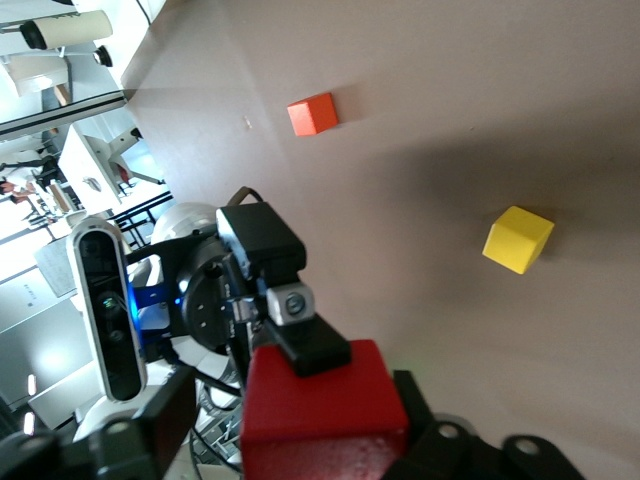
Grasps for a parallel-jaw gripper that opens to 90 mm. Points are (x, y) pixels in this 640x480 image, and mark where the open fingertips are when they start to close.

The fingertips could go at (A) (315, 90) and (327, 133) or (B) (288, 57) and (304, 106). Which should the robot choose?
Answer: A

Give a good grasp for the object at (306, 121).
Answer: [[302, 94], [326, 134]]

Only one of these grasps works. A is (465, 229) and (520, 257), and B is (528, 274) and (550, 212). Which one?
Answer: B

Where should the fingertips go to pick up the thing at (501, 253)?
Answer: [[488, 224], [551, 251]]

